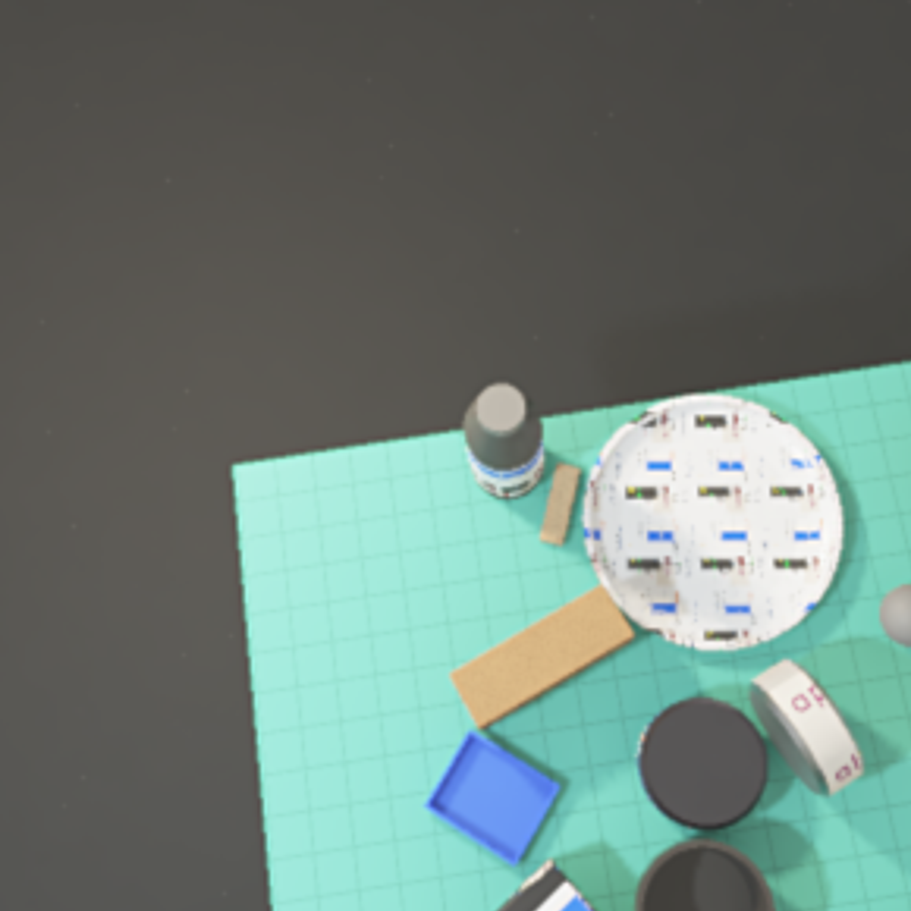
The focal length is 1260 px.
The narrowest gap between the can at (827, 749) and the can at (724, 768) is 8 mm.
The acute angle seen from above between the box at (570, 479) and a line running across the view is 76 degrees.
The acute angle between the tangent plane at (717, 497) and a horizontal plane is 0 degrees.
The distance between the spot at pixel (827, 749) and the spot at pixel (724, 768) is 76 mm.
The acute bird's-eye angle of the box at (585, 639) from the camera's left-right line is 29 degrees.
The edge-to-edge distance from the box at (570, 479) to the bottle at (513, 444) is 9 mm.
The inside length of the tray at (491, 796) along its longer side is 67 mm.
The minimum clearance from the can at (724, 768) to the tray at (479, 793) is 54 mm.
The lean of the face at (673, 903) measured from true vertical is 90 degrees.
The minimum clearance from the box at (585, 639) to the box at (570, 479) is 43 mm.
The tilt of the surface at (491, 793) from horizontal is 0 degrees.
